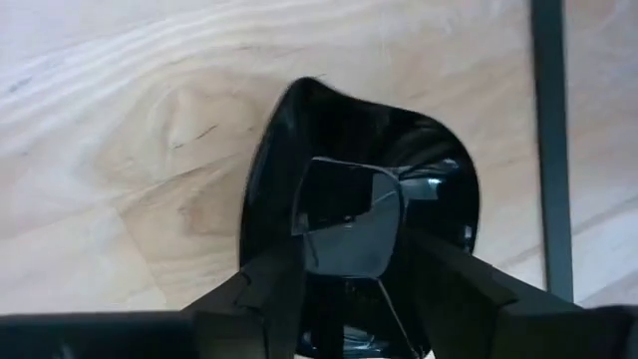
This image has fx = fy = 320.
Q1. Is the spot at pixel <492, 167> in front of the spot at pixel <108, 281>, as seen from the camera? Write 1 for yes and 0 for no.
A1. 0

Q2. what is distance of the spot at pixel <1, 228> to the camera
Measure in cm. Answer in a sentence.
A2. Its depth is about 10 centimetres.

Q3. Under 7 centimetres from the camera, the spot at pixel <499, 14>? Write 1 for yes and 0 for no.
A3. 0

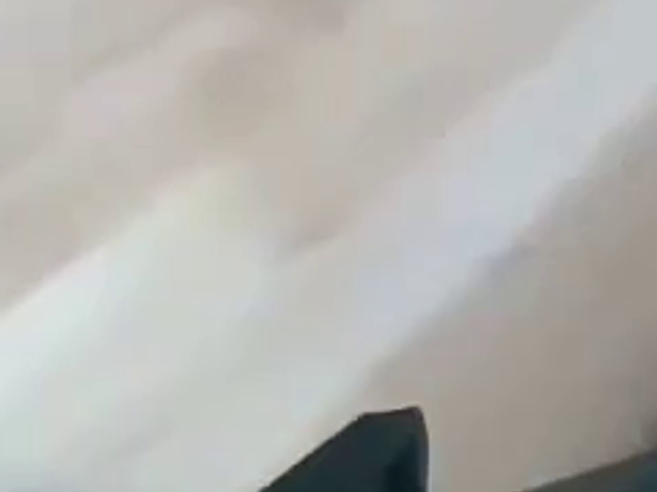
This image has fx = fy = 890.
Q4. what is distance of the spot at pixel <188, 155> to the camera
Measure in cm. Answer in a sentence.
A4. Its depth is about 32 centimetres.

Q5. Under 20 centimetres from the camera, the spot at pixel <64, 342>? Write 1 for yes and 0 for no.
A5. 0

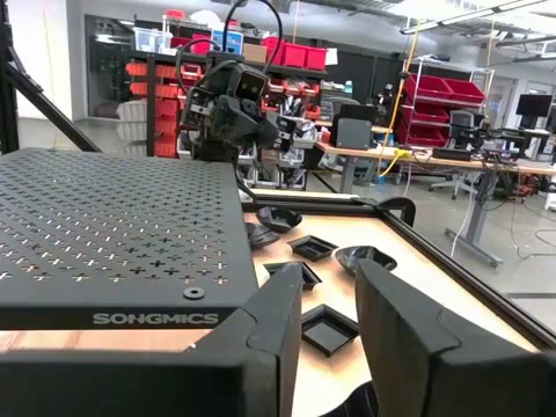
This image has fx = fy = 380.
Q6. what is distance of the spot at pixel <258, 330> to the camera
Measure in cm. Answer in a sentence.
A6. Its depth is about 7 centimetres.

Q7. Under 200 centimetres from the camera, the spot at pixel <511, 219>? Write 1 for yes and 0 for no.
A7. 0

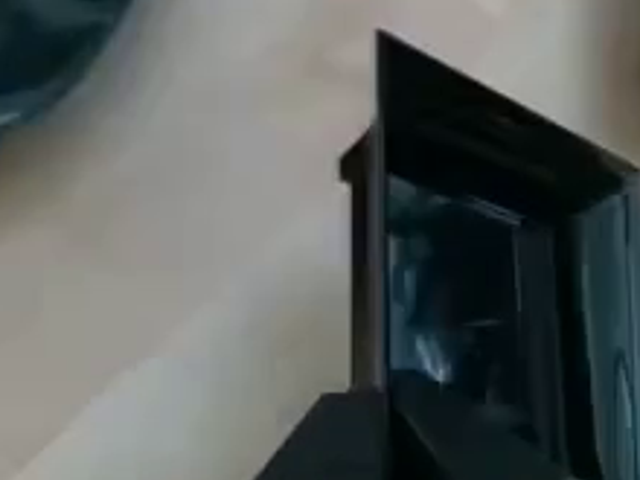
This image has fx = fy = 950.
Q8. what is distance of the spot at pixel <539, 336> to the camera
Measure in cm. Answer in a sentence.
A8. Its depth is about 14 centimetres.

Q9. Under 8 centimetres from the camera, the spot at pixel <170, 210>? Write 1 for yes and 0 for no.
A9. 0

